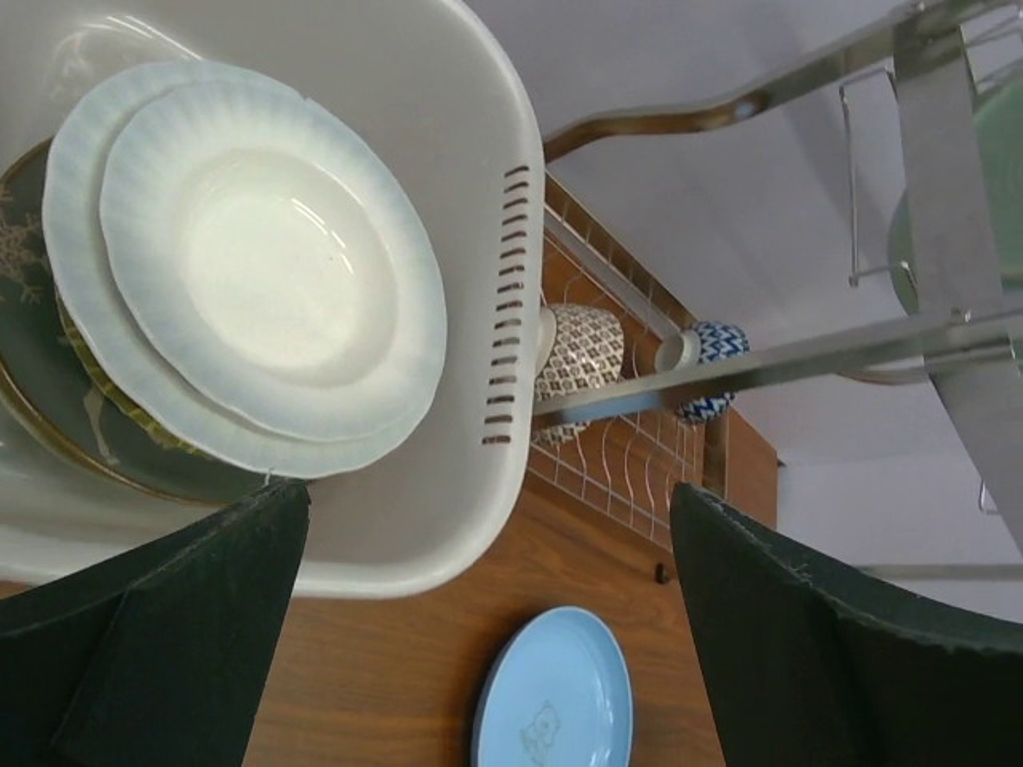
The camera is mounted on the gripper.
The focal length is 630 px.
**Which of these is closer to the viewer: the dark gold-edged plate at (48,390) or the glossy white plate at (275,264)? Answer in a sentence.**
Looking at the dark gold-edged plate at (48,390) and the glossy white plate at (275,264), the camera sits closer to the dark gold-edged plate.

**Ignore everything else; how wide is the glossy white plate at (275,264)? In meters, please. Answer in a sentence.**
The true width of the glossy white plate at (275,264) is 0.181 metres.

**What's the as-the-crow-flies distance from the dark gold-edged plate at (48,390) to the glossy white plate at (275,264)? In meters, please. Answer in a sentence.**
The actual distance between the dark gold-edged plate at (48,390) and the glossy white plate at (275,264) is close to 0.113 metres.

